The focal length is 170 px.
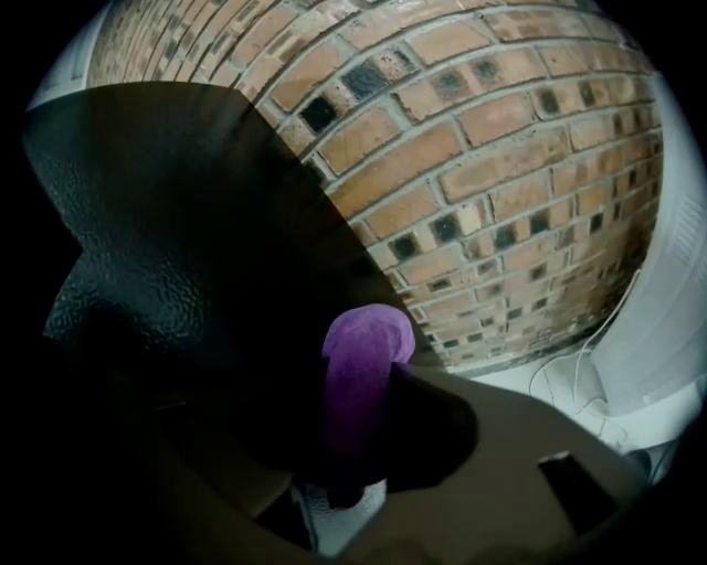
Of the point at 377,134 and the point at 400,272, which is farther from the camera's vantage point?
the point at 400,272

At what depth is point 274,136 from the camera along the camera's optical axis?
0.606 ft

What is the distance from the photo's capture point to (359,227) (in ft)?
0.886

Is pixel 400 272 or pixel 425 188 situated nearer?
pixel 425 188

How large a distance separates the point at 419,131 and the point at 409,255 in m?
0.192

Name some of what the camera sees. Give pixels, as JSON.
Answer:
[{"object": "bunched purple cloth", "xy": [363, 342]}]

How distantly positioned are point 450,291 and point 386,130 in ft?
1.017

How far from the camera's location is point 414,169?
19.6 cm

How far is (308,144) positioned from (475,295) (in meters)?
0.416

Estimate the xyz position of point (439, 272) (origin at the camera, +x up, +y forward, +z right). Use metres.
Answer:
(0.011, 0.296, 0.160)

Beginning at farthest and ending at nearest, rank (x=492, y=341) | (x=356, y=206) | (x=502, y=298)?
(x=492, y=341) → (x=502, y=298) → (x=356, y=206)

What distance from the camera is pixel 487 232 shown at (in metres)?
0.226

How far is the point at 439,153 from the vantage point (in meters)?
0.175

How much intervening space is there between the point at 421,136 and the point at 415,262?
7.86 inches

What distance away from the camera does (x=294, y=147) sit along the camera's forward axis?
19.9cm

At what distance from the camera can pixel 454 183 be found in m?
0.195

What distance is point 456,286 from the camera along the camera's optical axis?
309mm

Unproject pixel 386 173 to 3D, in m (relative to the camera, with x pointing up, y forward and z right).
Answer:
(0.145, 0.208, 0.044)
